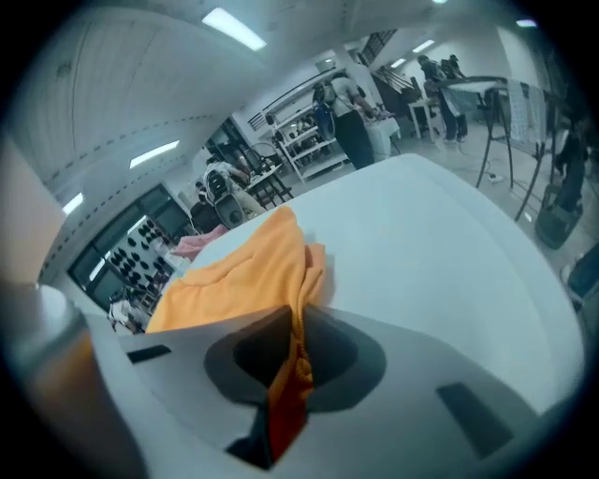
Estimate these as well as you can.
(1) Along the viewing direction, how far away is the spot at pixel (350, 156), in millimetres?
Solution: 1729 millimetres
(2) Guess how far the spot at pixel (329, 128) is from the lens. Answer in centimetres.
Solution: 136.0 centimetres
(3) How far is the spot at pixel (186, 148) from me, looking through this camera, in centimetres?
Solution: 304.7 centimetres
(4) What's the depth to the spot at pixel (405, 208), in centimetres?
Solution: 14.0 centimetres
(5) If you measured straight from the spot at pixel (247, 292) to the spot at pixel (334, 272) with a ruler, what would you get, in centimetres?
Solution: 8.9 centimetres
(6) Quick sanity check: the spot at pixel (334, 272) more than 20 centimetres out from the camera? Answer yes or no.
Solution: no
